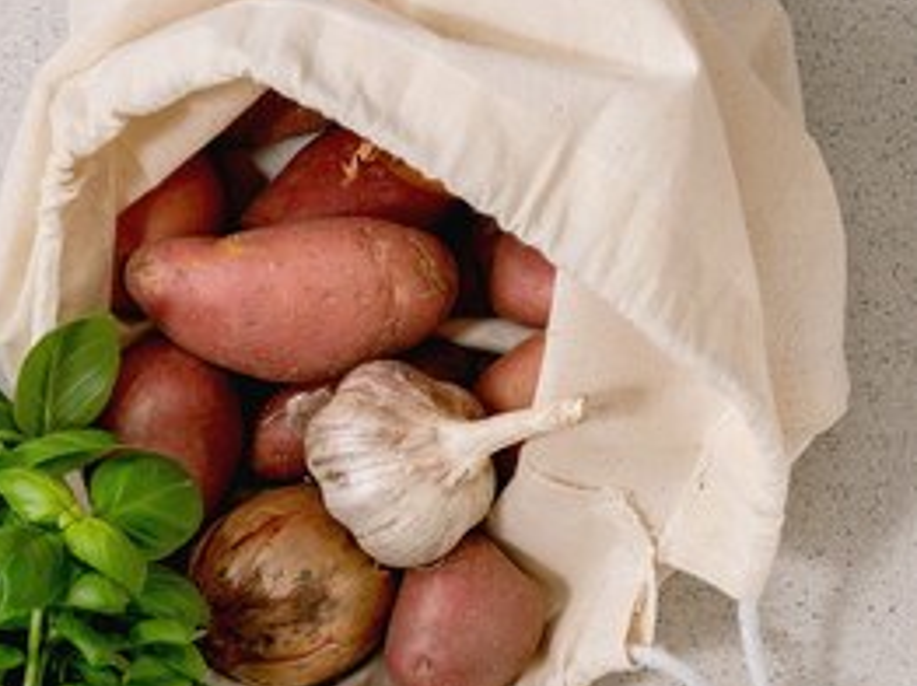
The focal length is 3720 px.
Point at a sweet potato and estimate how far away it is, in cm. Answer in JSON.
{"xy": [295, 295], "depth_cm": 98.0}
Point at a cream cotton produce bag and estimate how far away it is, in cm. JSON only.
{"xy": [498, 96], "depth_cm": 92.9}
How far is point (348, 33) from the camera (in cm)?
93.9
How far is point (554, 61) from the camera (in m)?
0.943
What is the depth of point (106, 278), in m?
1.002
